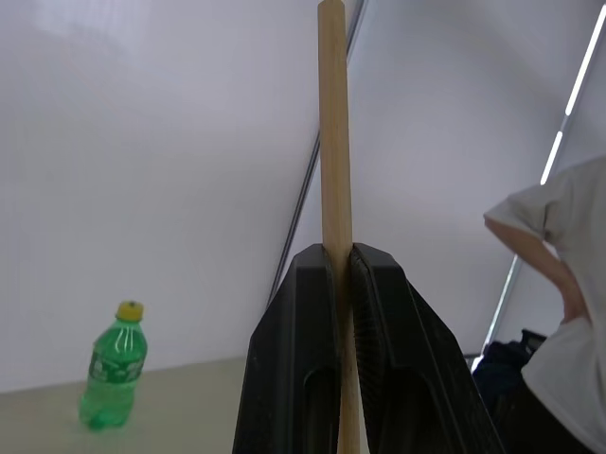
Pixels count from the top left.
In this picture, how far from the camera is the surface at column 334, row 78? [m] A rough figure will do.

Estimated at 0.10 metres.

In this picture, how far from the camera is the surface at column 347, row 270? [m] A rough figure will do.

Estimated at 0.09 metres.

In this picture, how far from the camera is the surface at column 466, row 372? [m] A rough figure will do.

Estimated at 0.06 metres.

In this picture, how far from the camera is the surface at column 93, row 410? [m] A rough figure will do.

Estimated at 0.47 metres.

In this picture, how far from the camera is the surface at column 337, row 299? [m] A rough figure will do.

Estimated at 0.09 metres.

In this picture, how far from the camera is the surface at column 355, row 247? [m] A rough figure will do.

Estimated at 0.09 metres.

